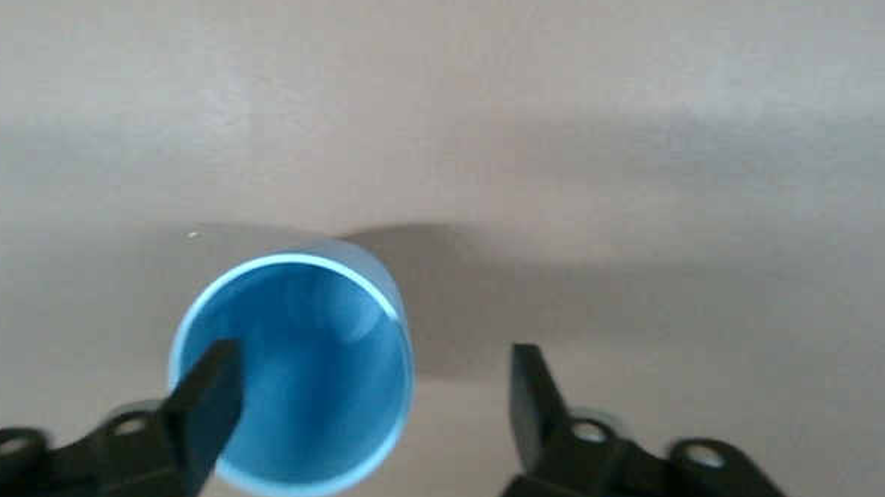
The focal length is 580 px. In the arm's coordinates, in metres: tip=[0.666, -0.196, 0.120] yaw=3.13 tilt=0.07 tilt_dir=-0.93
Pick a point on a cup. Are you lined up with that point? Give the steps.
Cup: at (296, 376)
Spot straight below the gripper: (402, 285)
Offset right in the image ≈ -0.046 m
Offset up in the image ≈ -0.033 m
Image right, in the arm's axes = (cos(yaw), sin(yaw)) = (cos(3.13), sin(3.13)) = (-1.000, 0.012)
Image up, in the arm's axes = (-sin(yaw), cos(yaw)) = (-0.012, -1.000)
Move = offset right × image right + offset up × image up = -0.046 × (-1.000, 0.012) + (-0.033) × (-0.012, -1.000) = (0.046, 0.032) m
Goal = tip + move = (0.666, -0.196) + (0.046, 0.032) = (0.712, -0.164) m
Length of the move = √(0.046² + 0.032²) = 0.056 m
Lined up (within 0.02 m)? 0.056 ≥ 0.02, so no
